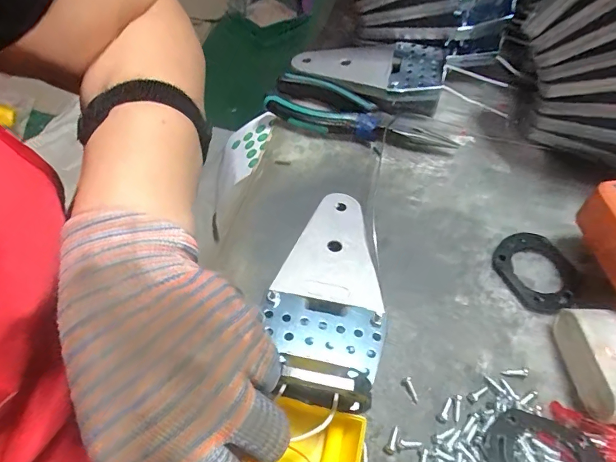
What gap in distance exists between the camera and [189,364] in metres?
0.15

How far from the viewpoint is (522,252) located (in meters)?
0.29

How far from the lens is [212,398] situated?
14.7 centimetres

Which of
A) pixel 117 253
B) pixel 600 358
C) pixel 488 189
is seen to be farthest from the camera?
pixel 488 189

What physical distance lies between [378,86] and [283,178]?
0.390ft

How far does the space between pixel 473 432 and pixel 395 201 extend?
164 mm

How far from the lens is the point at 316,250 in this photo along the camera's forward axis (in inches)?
10.13

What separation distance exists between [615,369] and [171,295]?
233 millimetres

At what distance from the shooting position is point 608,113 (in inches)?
12.20

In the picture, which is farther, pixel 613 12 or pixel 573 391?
pixel 613 12

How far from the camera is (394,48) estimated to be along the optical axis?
15.23 inches

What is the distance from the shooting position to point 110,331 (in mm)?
160

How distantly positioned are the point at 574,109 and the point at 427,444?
0.28m

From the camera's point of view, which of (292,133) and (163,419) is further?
(292,133)

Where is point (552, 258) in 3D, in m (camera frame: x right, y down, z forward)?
(0.173, 0.019, 0.286)

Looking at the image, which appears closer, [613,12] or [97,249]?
[97,249]

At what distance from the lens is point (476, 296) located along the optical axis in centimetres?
26.9

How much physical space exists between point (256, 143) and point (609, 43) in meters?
0.27

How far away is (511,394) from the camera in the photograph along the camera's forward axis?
232 mm

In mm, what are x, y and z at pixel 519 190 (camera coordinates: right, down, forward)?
(169, -32, 324)

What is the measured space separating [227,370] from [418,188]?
22.1cm

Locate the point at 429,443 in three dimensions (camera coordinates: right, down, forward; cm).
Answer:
(6.4, 11.3, 21.6)

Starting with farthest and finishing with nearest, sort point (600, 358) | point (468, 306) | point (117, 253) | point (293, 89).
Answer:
point (293, 89) > point (468, 306) > point (600, 358) > point (117, 253)
